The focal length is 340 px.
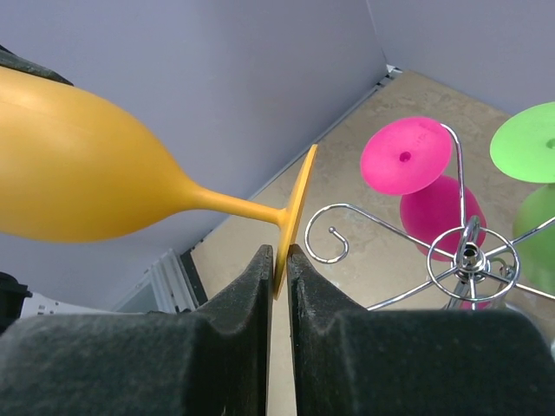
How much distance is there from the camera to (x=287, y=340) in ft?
2.043

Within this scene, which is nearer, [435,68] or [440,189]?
[440,189]

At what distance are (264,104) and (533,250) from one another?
0.619 meters

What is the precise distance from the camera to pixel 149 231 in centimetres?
83.1

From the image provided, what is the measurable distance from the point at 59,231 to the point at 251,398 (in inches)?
5.12

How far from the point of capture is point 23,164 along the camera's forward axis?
0.452 feet

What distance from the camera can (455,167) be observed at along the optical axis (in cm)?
62.6

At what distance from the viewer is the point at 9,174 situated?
0.452 ft

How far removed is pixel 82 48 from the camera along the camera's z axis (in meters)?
0.560

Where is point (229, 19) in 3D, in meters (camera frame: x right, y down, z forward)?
(-0.103, -0.368, 0.642)

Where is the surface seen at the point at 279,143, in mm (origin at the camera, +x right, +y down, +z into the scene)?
(-9, -174, 860)

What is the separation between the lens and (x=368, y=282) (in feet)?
1.978

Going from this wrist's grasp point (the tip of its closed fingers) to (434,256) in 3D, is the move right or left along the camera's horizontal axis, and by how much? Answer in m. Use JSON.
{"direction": "right", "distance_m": 0.117}

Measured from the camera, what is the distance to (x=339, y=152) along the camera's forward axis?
2.604ft

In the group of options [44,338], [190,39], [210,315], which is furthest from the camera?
[190,39]

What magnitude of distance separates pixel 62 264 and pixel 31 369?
2.911ft

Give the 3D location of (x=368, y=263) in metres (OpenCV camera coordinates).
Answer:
(0.156, 0.092, 0.621)

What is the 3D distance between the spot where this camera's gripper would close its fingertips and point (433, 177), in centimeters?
16.6

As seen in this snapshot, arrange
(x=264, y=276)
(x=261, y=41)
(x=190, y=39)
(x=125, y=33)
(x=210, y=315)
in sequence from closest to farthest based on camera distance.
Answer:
(x=210, y=315), (x=264, y=276), (x=125, y=33), (x=190, y=39), (x=261, y=41)

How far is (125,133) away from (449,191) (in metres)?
0.291

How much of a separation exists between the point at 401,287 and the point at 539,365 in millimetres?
578

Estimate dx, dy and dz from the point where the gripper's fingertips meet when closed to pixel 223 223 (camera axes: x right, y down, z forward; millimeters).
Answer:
(-152, 11, 720)

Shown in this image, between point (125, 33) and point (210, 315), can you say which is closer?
point (210, 315)

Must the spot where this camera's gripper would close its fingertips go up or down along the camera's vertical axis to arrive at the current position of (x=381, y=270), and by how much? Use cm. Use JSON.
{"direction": "down", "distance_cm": 8.7}

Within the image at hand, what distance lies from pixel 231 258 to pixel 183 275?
145 mm

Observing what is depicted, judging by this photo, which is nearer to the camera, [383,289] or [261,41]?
[383,289]

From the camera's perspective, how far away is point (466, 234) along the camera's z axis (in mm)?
221
